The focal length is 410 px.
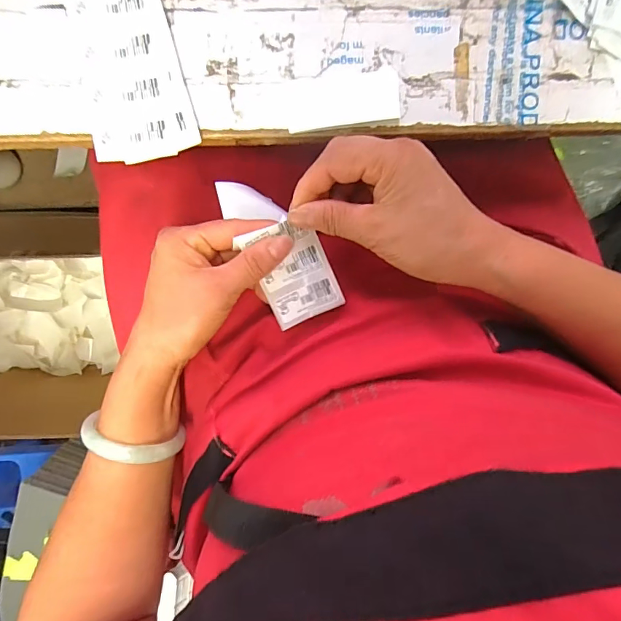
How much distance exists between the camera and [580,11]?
28.6 centimetres

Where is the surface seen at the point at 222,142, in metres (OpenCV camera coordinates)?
(-0.062, -0.118, 0.291)

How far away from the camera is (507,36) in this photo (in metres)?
0.29

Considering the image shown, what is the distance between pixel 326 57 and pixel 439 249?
15.8 centimetres

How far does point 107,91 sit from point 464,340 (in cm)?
27.6

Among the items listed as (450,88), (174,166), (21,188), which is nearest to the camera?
(450,88)

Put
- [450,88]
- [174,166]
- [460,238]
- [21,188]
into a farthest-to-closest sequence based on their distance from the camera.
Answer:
[21,188] → [174,166] → [450,88] → [460,238]

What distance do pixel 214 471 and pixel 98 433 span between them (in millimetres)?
82

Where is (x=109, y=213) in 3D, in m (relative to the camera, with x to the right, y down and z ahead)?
(-0.170, -0.082, 0.350)

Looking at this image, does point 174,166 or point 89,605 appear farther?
point 174,166

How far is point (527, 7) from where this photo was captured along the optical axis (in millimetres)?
288

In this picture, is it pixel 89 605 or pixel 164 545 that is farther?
pixel 164 545

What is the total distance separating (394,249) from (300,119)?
0.12 m

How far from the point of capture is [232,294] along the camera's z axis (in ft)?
0.88

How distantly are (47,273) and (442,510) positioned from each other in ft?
3.41

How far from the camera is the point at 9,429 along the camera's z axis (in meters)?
0.95

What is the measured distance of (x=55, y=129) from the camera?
273 millimetres

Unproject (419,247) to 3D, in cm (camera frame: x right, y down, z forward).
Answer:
(6.3, -3.7, 24.0)

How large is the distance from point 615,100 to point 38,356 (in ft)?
3.61

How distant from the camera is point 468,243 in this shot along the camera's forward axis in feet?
0.76

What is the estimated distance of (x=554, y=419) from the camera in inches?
8.86

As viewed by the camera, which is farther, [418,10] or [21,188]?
[21,188]

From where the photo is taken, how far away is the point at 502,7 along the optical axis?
28.7 cm
